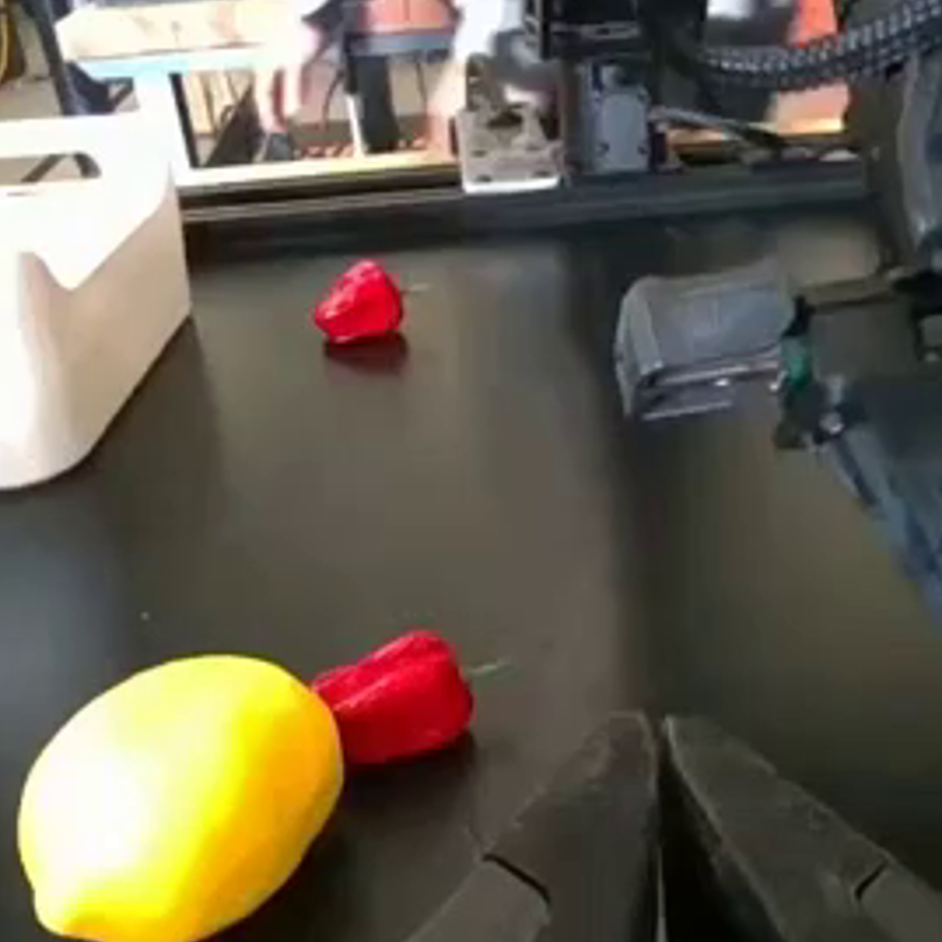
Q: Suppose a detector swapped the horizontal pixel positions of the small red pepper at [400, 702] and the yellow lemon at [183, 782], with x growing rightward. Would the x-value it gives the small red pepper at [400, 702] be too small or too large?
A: Too small.
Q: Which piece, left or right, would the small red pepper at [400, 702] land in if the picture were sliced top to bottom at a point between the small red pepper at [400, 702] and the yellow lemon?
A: Right.
